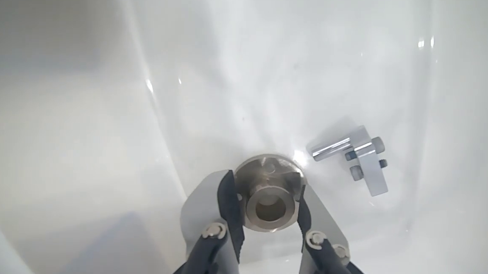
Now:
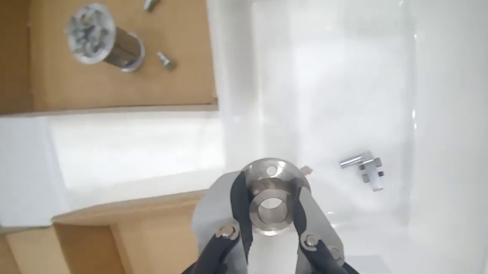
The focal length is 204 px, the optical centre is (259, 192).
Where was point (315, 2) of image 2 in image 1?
out of view
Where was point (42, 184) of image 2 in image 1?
out of view
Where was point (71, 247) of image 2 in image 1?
out of view
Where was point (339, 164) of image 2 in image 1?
[311, 155]
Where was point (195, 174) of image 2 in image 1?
[62, 201]
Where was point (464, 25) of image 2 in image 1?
out of view
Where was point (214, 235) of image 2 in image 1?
moved
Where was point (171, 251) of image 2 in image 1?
out of view
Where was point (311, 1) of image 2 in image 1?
out of view
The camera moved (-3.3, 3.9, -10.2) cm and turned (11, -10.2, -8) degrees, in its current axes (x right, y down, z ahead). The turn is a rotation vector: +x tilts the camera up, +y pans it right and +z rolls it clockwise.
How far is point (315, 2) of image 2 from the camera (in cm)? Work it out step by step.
In image 1: out of view, so can't triangulate
Estimated depth ≈ 20.1 cm
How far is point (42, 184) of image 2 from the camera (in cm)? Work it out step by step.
In image 1: out of view, so can't triangulate
Estimated depth ≈ 29.8 cm
